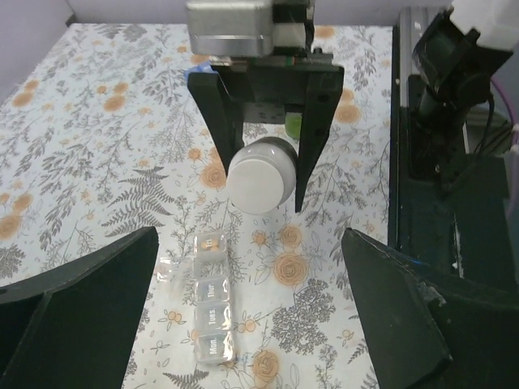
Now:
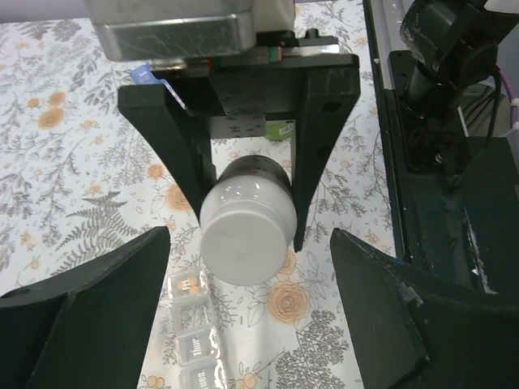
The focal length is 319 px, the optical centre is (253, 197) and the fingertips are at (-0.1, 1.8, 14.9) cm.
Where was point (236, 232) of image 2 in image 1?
[252, 176]
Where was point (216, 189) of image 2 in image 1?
[241, 150]
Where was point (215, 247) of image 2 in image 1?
[235, 184]
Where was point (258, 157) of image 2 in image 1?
[277, 138]
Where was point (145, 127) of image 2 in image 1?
[202, 101]
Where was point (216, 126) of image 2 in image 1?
[249, 110]
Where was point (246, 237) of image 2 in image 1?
[257, 180]
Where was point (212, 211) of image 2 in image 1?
[236, 162]
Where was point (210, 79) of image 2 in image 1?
[247, 74]
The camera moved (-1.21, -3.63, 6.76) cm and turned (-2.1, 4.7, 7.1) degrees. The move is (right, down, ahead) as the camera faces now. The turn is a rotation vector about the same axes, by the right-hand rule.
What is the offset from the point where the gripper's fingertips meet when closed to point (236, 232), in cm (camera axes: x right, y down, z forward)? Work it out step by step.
Match in image 1: (252, 176)
Lens distortion: small
Without the rotation = (252, 176) rotated by (2.1, -4.7, -7.1) degrees = (222, 166)
Parallax in y = 166 - 232 = -66 px
Pixels from centre = 166 - 197 = -31 px
Depth = (focal length * move down - pixels from centre * move ahead) / parallax = (319 * (-3.63) - (-31) * 6.76) / (-66) = (-1157.97 - (-209.56)) / (-66) = -948.41 / (-66) = 14.4 cm
Right of the camera = (x - centre x) * depth / focal length = (236 - 253) * 14.4 / 319 = -0.8 cm
Down from the camera = (y - centre y) * depth / focal length = (232 - 197) * 14.4 / 319 = 1.6 cm
Offset = (right, down, depth) - fingertips = (-0.8, 1.6, 14.4) - (-0.1, 1.8, 14.9) = (-0.7, -0.2, -0.5) cm
If I closed now, would that point be between the fingertips? yes
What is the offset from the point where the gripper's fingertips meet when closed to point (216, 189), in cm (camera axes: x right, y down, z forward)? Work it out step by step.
Match in image 1: (241, 150)
Lens distortion: small
Without the rotation = (241, 150) rotated by (2.1, -4.7, -7.1) degrees = (208, 141)
Parallax in y = 141 - 189 = -48 px
Pixels from centre = 141 - 197 = -56 px
Depth = (focal length * move down - pixels from centre * move ahead) / parallax = (319 * (-3.63) - (-56) * 6.76) / (-48) = (-1157.97 - (-378.56)) / (-48) = -779.41 / (-48) = 16.2 cm
Right of the camera = (x - centre x) * depth / focal length = (216 - 253) * 16.2 / 319 = -1.9 cm
Down from the camera = (y - centre y) * depth / focal length = (189 - 197) * 16.2 / 319 = -0.4 cm
Offset = (right, down, depth) - fingertips = (-1.9, -0.4, 16.2) - (-0.1, 1.8, 14.9) = (-1.8, -2.2, 1.3) cm
If I closed now, would that point be between the fingertips? no
